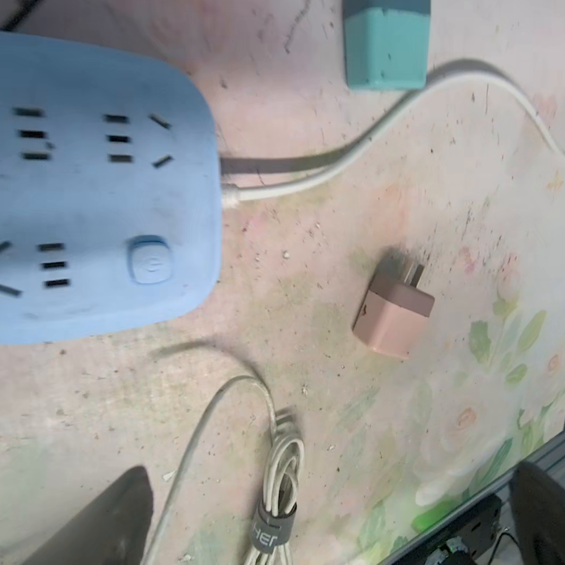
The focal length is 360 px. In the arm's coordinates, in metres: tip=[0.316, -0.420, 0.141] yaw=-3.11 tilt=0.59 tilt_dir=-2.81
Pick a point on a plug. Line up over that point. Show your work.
Plug: pixel (387, 2)
Spot straight below the gripper: (206, 304)
Error right in the image ≈ 0.092 m
Error up in the image ≈ 0.136 m
Image right, in the arm's axes = (cos(yaw), sin(yaw)) = (cos(-3.11), sin(-3.11)) = (-1.000, -0.032)
Image up, in the arm's axes = (-sin(yaw), cos(yaw)) = (0.032, -1.000)
Move = error right × image right + error up × image up = 0.092 × (-1.000, -0.032) + 0.136 × (0.032, -1.000) = (-0.088, -0.139) m
New position = tip + move = (0.316, -0.420) + (-0.088, -0.139) = (0.228, -0.559) m
Length of the move = √((-0.088)² + (-0.139)²) = 0.165 m
Lined up to begin with (within 0.02 m)? 0.165 ≥ 0.02, so no
